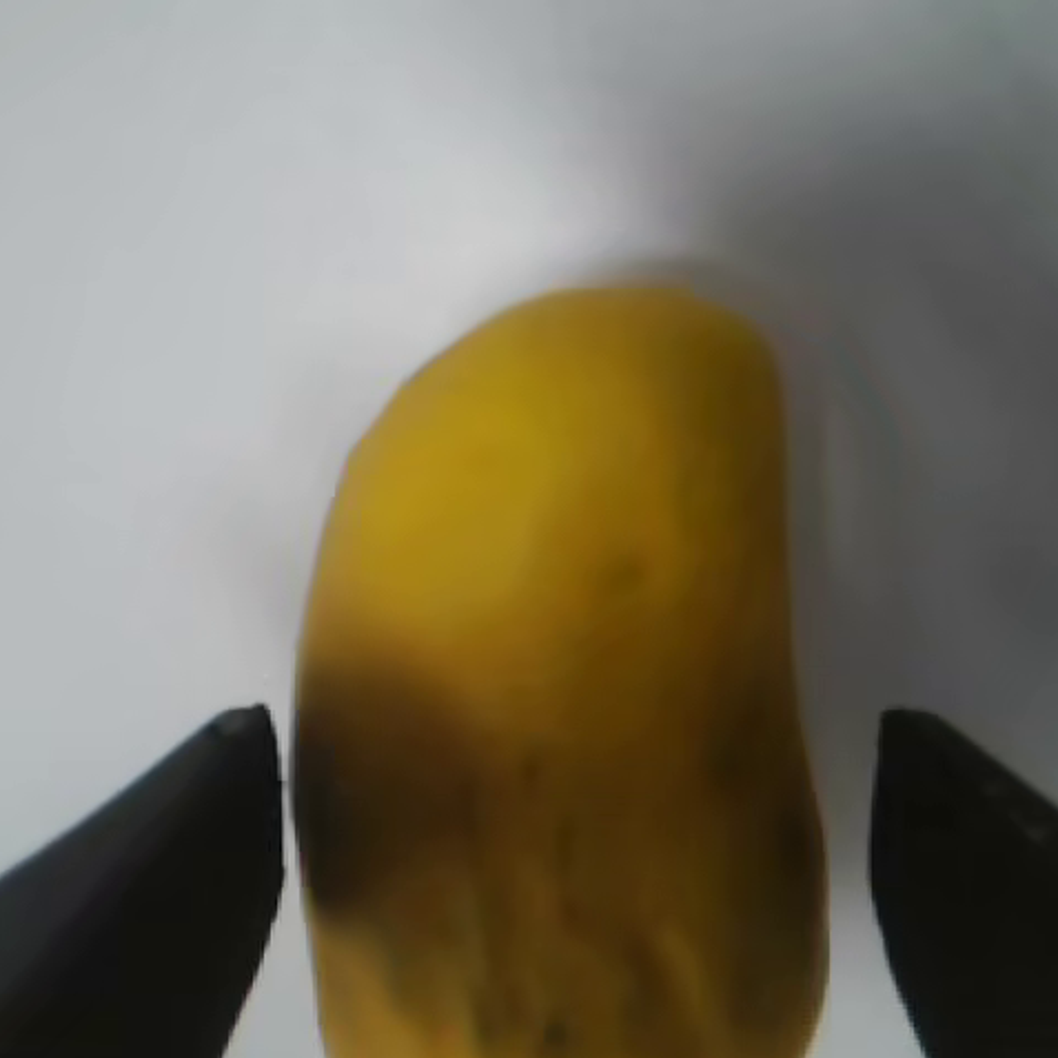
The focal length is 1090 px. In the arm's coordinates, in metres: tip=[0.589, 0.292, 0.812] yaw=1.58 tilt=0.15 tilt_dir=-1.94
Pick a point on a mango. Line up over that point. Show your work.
Mango: at (560, 710)
Spot straight below the gripper: (572, 818)
Error right in the picture: about 0.000 m
Error up in the picture: about 0.017 m
Picture right, in the arm's axes = (cos(yaw), sin(yaw)) = (cos(1.58), sin(1.58)) = (-0.009, 1.000)
Picture up, in the arm's axes = (-sin(yaw), cos(yaw)) = (-1.000, -0.009)
Move = error right * picture right + error up * picture up = 0.000 * (-0.009, 1.000) + 0.017 * (-1.000, -0.009) = (-0.017, 0.000) m
Target = tip + move = (0.589, 0.292) + (-0.017, 0.000) = (0.572, 0.292) m
Length of the move = sqrt((-0.017)^2 + 0.000^2) = 0.017 m
Lined up before the move (within 0.02 m)? 0.017 < 0.02, so yes
